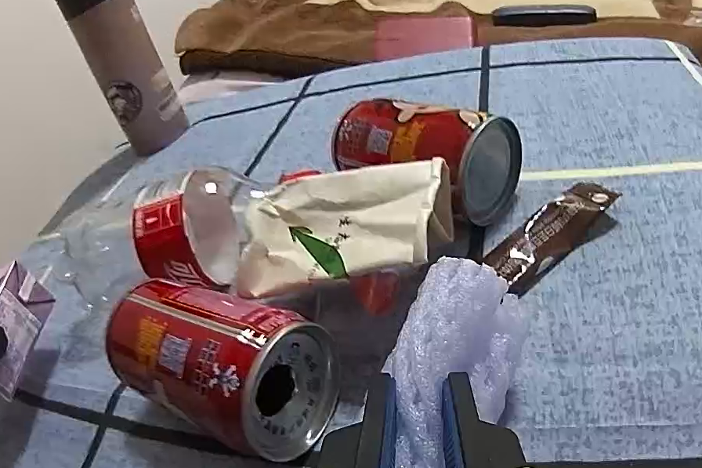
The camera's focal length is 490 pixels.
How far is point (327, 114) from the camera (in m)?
0.355
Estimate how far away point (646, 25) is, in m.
0.496
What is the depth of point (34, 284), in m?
0.206
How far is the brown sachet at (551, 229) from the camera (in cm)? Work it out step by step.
Physical size ≈ 2.3 cm
Opposite edges: (536, 211), (570, 251)
Size in pixels = sqrt((570 - 536)^2 + (251 - 211)^2) = 52 px
Distance = focal length * physical size / size in pixels = 490 * 2.3 / 52 = 21.7 cm
